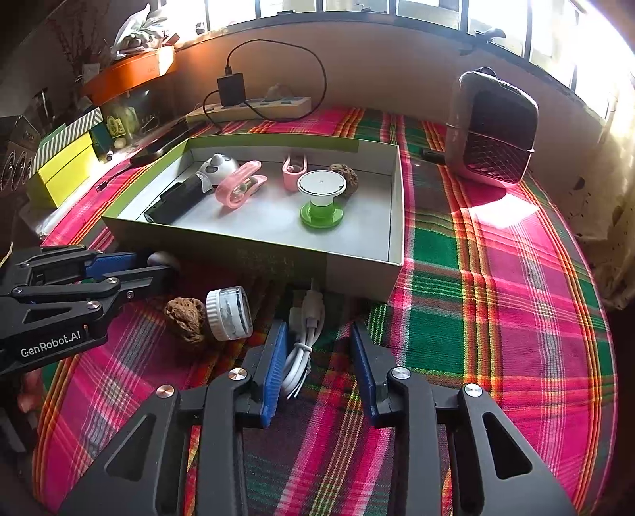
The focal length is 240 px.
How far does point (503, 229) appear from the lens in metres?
0.18

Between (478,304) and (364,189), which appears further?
(364,189)

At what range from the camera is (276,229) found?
17.9 cm

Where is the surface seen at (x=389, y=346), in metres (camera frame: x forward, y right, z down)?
(0.122, 0.039, 0.043)

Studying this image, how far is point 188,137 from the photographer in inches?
13.65

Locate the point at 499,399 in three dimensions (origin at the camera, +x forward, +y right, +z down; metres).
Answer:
(0.094, 0.105, 0.076)

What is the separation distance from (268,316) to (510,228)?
236 mm

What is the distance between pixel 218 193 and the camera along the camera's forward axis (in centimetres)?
18.5

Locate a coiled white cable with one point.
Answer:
[303,349]

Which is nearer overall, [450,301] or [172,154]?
[450,301]

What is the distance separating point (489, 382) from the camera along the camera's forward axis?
10.2 centimetres

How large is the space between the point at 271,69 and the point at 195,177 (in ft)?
1.29

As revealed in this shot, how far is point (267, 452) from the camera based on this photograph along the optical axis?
8.9cm

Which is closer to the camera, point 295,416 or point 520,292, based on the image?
point 295,416

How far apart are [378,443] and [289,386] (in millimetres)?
52

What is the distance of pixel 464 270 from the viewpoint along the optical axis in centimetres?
15.3

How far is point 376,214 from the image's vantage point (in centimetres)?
18.7

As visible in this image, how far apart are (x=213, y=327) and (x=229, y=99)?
1.491ft
